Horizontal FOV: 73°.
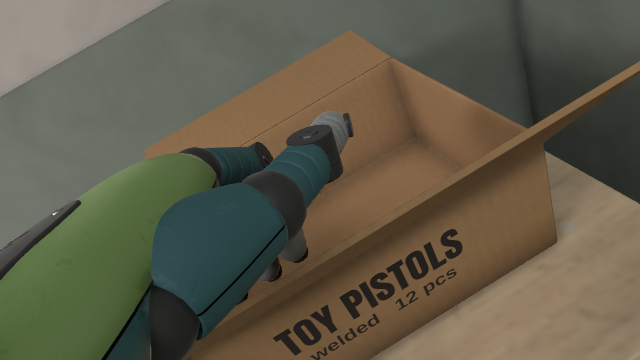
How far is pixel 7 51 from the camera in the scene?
0.580 m

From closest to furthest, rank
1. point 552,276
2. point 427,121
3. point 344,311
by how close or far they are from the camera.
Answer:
point 344,311, point 552,276, point 427,121

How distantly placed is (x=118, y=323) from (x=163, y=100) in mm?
647

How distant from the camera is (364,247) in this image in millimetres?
236

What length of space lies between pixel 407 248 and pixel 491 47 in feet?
2.167

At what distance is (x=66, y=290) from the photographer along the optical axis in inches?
3.02

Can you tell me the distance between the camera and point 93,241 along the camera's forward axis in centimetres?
8.8

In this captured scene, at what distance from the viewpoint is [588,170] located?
86.3 centimetres

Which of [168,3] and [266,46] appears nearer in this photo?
[168,3]

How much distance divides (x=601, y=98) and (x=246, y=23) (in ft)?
1.816

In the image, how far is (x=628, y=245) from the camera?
12.76 inches

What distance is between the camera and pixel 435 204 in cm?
24.0

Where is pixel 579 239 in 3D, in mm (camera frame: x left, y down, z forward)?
(-205, 47, 344)

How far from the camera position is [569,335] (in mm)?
295

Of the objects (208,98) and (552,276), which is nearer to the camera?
(552,276)

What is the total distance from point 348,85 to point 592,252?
0.270 m

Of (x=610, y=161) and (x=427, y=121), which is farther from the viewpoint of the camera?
(x=610, y=161)

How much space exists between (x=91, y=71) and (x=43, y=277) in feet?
2.085

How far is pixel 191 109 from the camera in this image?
695 millimetres

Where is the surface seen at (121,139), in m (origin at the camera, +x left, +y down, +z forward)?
(0.311, -0.063, 0.681)

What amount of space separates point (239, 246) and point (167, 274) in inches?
0.72

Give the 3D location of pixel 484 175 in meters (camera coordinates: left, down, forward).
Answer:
(-0.094, -0.003, 0.249)

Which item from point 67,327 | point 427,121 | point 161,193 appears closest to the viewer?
point 67,327
